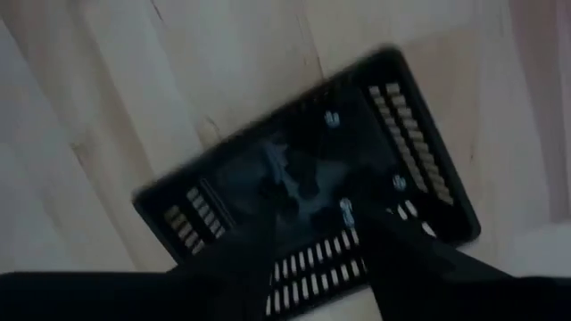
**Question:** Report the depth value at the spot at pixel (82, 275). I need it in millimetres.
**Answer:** It's 35 mm away.

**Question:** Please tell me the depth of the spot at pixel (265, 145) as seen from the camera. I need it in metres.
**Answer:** Approximately 0.189 m.

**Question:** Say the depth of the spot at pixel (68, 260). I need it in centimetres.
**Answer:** That's 22.7 cm.

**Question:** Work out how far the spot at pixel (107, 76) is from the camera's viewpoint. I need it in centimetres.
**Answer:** 18.6 cm or so.

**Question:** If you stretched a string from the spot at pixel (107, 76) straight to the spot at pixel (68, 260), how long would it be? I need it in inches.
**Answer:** Roughly 6.0 in.

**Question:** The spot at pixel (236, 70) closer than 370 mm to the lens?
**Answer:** yep

